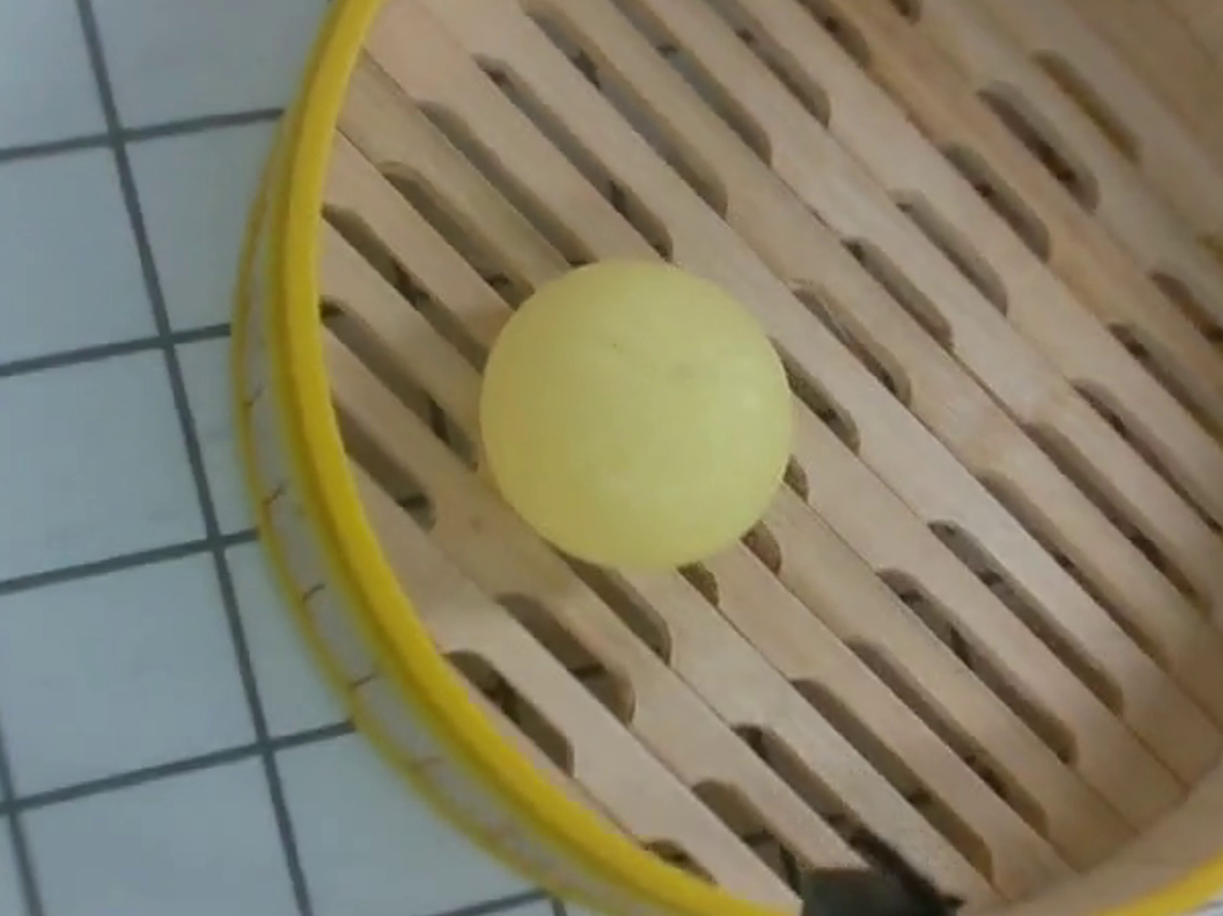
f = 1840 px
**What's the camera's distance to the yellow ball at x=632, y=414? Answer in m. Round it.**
It's about 0.30 m away.

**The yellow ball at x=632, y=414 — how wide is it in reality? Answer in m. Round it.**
About 0.05 m, judging by the image.

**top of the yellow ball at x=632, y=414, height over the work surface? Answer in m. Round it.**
It reaches 0.07 m.

